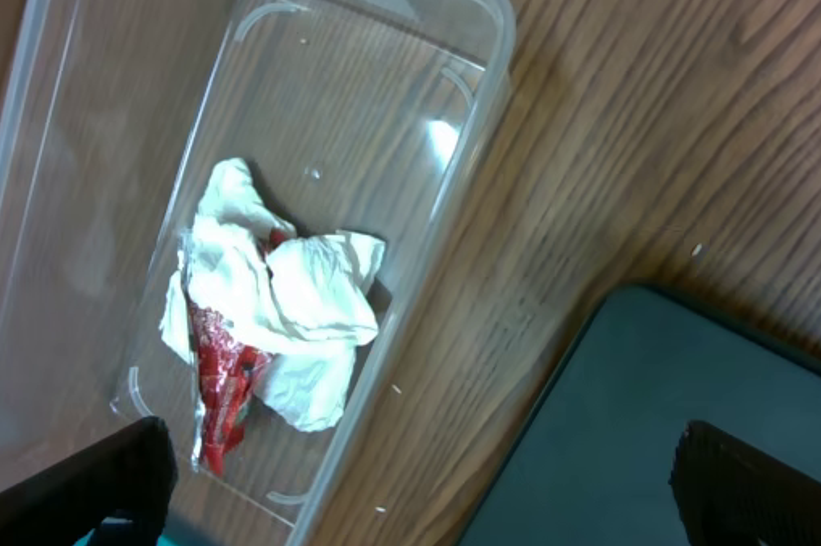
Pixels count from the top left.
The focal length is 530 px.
In which lateral direction, left or right, does the napkin near (297, 316) sit relative to the gripper? Tell me briefly.
Left.
The red wrapper near (225, 390) sits on which side of the fingers, left or right? Tell me briefly.
Easy: left.
How far in front of the tool tip does the napkin near (297, 316) sit along the approach axis, ignoring sideways offset? Tell me briefly.
154 mm along the approach axis.
